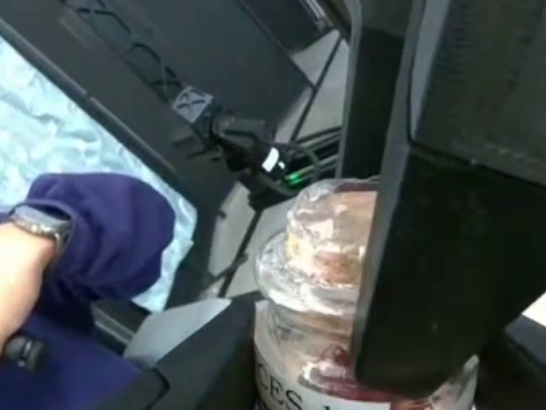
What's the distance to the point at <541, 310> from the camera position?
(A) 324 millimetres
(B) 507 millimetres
A
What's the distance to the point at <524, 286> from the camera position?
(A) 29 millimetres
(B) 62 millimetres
B
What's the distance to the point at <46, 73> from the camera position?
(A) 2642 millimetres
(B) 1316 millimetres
A
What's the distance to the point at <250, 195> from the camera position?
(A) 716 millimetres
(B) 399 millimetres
A
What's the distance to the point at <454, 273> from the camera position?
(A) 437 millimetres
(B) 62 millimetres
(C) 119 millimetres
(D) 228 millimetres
B
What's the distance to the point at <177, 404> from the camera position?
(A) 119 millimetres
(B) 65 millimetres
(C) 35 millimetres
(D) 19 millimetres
B
